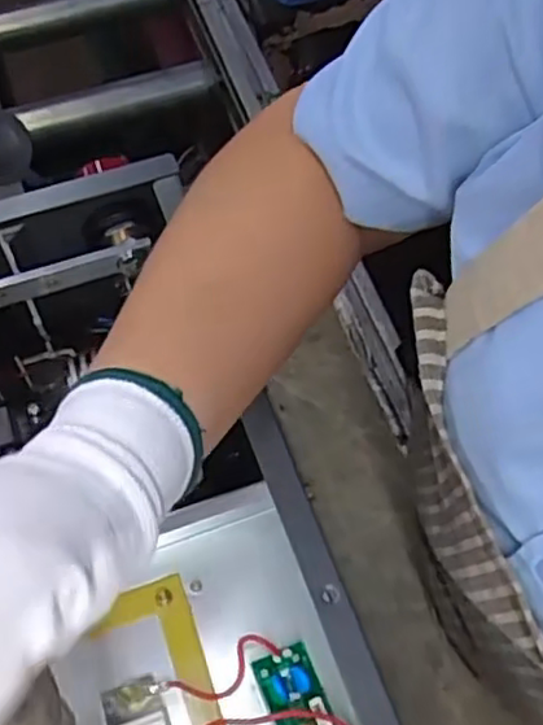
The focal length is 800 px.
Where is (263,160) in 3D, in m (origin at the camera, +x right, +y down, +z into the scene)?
(-0.003, -0.085, 0.331)

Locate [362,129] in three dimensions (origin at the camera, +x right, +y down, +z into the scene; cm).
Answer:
(3.5, -9.0, 30.5)

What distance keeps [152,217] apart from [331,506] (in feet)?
0.915

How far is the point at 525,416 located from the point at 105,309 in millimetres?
305

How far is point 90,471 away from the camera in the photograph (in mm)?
221

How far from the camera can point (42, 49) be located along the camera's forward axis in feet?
2.890

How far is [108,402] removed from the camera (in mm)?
247

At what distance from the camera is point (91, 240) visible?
44.6 cm

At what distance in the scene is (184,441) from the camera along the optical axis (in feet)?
0.831

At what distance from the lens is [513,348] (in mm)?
276

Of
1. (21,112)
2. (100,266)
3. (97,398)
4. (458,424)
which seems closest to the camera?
(97,398)

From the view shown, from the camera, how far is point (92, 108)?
798 millimetres

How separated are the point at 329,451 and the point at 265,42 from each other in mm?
462

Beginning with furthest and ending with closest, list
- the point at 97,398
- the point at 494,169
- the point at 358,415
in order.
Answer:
the point at 358,415 > the point at 494,169 > the point at 97,398

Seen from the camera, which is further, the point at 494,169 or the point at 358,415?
the point at 358,415

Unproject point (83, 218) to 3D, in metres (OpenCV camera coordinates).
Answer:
(-0.109, -0.083, 0.450)

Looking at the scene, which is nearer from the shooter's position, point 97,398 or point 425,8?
point 97,398

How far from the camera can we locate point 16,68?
0.893 meters

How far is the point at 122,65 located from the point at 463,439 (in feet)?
2.655

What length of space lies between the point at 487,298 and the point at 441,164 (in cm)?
5.4

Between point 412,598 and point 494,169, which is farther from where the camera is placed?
point 412,598

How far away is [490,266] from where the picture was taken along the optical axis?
287mm

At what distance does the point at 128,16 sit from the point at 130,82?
5.90 inches
